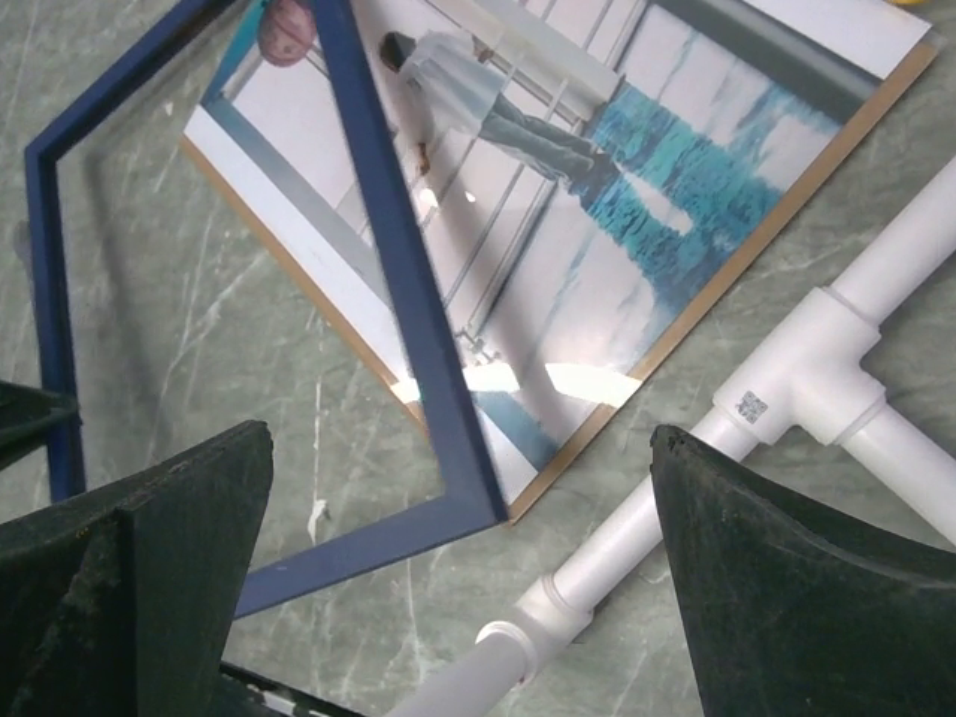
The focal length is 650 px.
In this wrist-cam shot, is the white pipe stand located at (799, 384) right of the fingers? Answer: Yes.
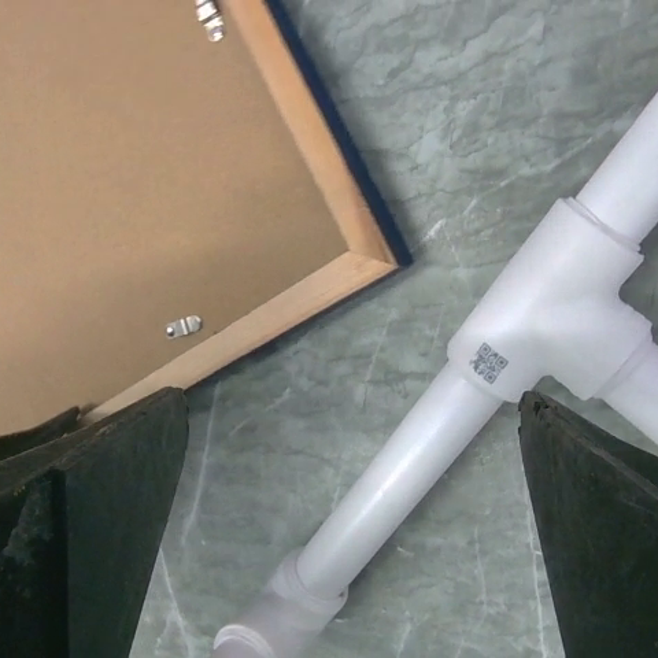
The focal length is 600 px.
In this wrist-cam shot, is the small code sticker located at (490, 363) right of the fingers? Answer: Yes.
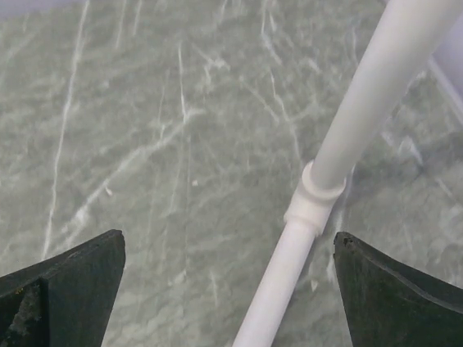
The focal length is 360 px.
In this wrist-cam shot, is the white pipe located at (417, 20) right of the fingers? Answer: Yes.
